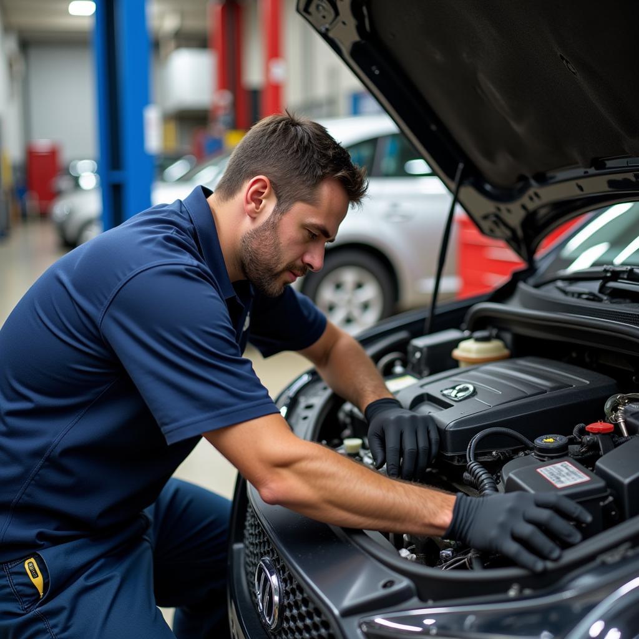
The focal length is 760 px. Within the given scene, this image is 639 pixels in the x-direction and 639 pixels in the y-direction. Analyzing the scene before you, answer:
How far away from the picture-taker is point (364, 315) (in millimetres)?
5039

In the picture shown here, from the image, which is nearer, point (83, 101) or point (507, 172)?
point (507, 172)

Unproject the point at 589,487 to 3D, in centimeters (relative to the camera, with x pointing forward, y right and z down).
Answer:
(115, 41, 26)

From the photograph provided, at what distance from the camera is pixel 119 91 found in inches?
169

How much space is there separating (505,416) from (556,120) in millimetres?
687

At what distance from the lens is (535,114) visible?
1.71 meters

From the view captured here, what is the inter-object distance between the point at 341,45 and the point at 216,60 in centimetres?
1471

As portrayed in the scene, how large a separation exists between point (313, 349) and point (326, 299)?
9.56 feet

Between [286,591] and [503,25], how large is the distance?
3.79 ft

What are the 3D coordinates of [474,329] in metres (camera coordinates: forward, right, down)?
(2.14, 0.44, 0.03)

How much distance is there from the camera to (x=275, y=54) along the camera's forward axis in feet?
30.3

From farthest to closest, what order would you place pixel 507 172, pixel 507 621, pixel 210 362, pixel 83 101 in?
1. pixel 83 101
2. pixel 507 172
3. pixel 210 362
4. pixel 507 621

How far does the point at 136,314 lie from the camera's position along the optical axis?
4.19 feet

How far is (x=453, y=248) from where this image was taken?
199 inches

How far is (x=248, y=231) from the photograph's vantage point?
4.98 ft

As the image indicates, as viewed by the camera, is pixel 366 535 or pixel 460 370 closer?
pixel 366 535

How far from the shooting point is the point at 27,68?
22719 millimetres

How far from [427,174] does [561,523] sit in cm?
417

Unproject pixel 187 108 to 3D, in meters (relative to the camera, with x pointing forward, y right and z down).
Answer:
(18.77, -3.28, -5.23)

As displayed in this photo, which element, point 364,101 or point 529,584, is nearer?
point 529,584

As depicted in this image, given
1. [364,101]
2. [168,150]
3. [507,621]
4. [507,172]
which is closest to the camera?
[507,621]

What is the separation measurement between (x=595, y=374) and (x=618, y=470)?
46 centimetres

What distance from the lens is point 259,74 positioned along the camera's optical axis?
48.5ft
